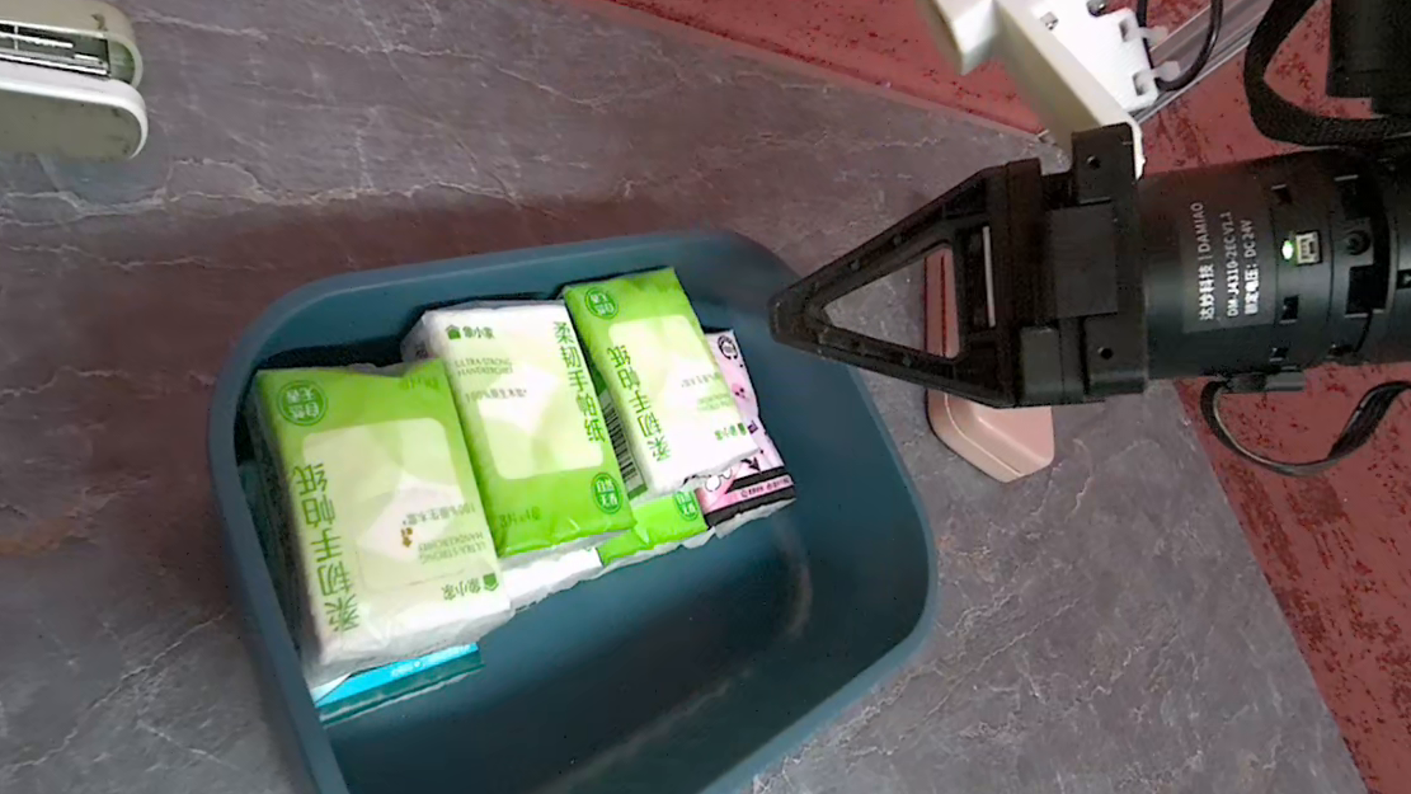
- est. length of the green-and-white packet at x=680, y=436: 2.9 inches
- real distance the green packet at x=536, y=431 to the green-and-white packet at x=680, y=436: 2.2 inches
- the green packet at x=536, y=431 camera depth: 10.1 inches
